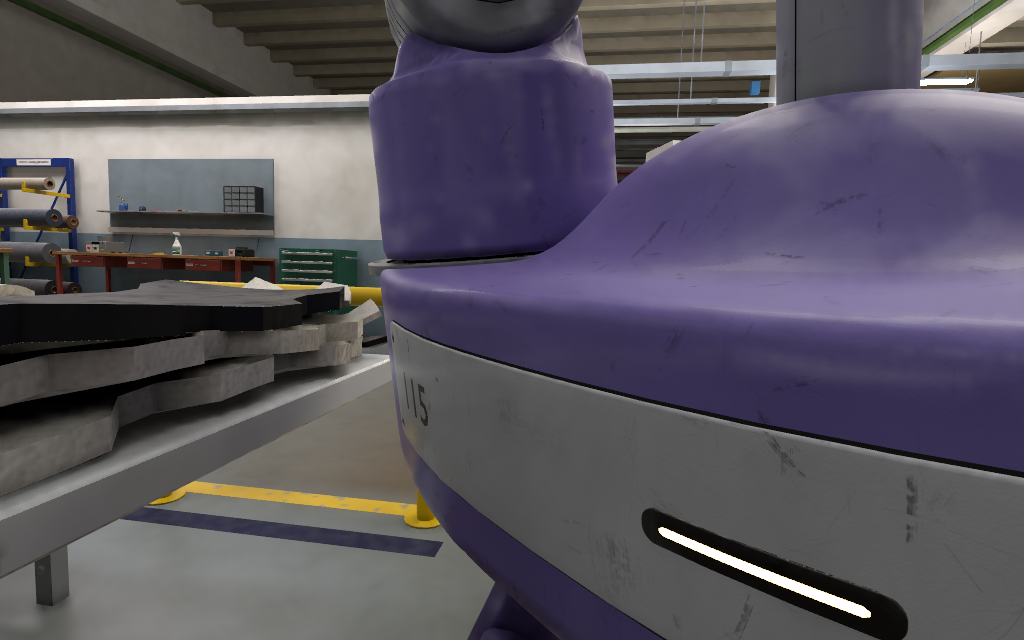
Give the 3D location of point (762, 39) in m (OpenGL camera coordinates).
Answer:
(6.559, 7.344, -14.500)

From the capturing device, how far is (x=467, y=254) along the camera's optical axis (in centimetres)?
28.3

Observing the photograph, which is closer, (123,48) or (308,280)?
(308,280)

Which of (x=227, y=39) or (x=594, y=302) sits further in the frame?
(x=227, y=39)

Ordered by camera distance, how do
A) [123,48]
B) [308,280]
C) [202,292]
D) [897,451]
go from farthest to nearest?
[123,48] > [308,280] > [202,292] > [897,451]

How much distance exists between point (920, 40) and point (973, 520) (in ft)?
0.70

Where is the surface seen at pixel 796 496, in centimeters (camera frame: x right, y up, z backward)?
(4.8, -3.0, -9.3)

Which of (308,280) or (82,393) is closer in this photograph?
(82,393)

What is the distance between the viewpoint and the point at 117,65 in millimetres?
13675

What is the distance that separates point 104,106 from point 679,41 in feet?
43.88

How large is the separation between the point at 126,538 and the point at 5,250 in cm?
421.9

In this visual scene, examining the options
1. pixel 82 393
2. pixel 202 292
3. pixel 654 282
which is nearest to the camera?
pixel 654 282

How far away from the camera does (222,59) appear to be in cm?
1481.2

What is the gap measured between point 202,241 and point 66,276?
1995 mm

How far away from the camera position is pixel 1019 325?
7.4 centimetres

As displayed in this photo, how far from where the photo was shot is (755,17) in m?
13.35

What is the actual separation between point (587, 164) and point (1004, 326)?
0.23m

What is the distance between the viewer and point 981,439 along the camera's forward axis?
0.245 feet

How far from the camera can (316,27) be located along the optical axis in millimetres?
15081

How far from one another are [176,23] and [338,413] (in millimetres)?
14512

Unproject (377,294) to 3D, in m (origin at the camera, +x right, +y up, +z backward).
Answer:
(-0.420, 0.080, -1.730)

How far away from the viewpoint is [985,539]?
7.5cm

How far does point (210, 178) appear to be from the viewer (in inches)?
256.90
